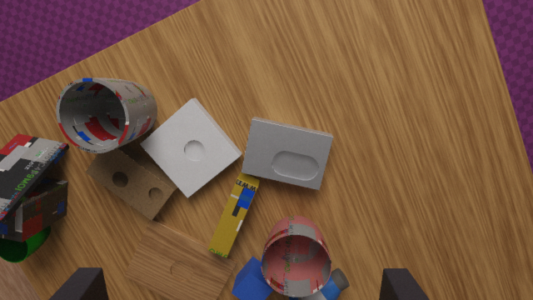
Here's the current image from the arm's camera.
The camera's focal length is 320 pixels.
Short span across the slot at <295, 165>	3.6 centimetres
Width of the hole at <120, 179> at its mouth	2.4 centimetres
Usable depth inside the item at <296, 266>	7.1 centimetres
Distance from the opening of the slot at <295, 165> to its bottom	0.5 centimetres
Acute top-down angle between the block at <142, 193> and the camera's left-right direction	38°
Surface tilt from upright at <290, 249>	90°
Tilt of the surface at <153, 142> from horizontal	0°
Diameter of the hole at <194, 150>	3.1 centimetres
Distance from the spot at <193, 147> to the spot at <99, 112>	14.1 centimetres
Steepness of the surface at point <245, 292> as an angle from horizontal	0°
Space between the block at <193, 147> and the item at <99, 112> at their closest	0.7 centimetres
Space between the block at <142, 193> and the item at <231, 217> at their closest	7.8 centimetres
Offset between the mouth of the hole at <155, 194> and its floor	0.8 centimetres
